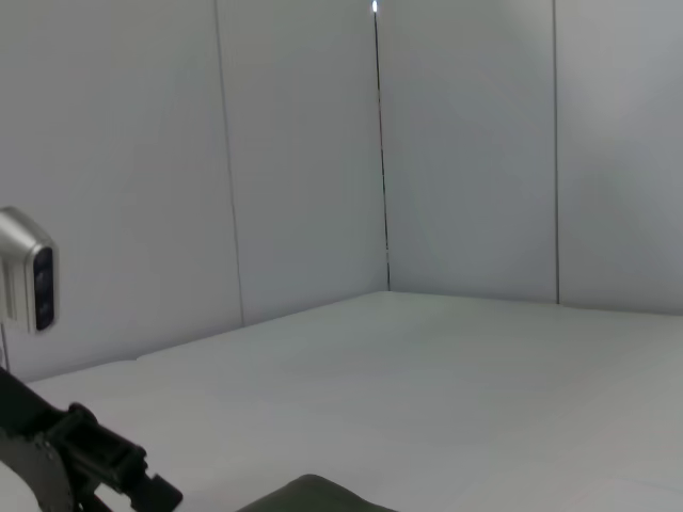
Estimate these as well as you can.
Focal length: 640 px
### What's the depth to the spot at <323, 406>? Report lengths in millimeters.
677 millimeters

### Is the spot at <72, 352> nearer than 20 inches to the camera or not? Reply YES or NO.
NO

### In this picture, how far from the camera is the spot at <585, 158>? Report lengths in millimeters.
1039 millimeters

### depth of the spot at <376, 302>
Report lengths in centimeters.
125.9 centimeters

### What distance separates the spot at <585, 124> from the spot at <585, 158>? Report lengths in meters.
0.053 meters

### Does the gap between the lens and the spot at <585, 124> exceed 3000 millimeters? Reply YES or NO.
NO

